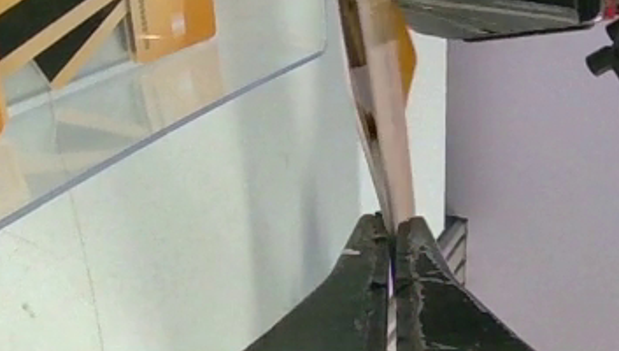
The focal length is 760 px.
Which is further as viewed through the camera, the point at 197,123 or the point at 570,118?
the point at 570,118

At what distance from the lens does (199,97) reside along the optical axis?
1.172 feet

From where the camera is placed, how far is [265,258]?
17.06 inches

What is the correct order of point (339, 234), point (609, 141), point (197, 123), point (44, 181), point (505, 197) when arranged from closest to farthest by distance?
point (44, 181) → point (197, 123) → point (339, 234) → point (609, 141) → point (505, 197)

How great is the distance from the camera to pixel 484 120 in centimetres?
72.1

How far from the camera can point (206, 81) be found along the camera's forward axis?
0.359 m

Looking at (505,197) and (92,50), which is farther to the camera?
(505,197)

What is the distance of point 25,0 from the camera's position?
0.257 meters

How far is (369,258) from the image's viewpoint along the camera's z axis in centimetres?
11.6

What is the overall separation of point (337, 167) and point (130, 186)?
0.196 m

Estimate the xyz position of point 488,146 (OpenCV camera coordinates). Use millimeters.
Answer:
(177, -29, 730)

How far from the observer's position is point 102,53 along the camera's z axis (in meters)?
0.293

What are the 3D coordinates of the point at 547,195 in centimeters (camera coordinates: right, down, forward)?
(23.5, 2.0, 72.3)

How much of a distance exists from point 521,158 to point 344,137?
11.19 inches

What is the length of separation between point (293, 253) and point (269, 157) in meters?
0.072

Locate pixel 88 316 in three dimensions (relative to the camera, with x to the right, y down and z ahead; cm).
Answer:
(-8.7, 5.6, 31.8)

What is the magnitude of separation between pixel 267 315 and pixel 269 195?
71mm

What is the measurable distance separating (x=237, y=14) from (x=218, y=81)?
35mm

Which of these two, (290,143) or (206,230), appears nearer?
(206,230)

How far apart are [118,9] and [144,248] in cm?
10.5

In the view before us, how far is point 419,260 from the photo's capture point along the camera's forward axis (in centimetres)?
11.3

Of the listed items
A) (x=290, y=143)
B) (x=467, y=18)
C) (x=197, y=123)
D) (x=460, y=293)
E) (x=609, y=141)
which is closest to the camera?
(x=460, y=293)

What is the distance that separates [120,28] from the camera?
0.979 ft
